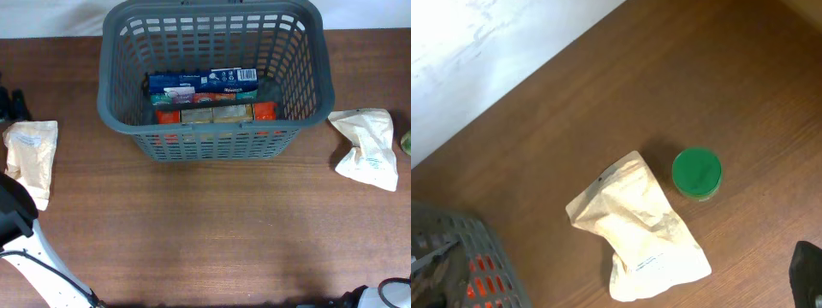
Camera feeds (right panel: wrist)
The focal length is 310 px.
Input: Give your best guess for how wide the jar near (697,173) is. Tell me briefly.
Output: Probably around 65 mm.
Input: how far away is the jar near (697,173) from the camera in this shot
Tell me briefly.
Output: Estimated at 414 mm.
